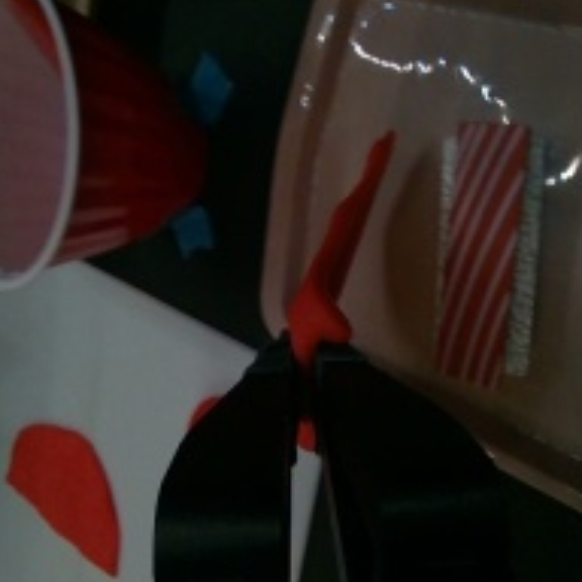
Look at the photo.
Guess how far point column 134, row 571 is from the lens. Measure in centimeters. 32.1 centimeters
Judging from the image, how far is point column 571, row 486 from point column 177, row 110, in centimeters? 22.1 centimeters
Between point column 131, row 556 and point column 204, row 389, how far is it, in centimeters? 11.6 centimeters
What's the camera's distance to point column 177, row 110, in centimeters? 24.5 centimeters
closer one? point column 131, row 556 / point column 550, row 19 Point column 550, row 19
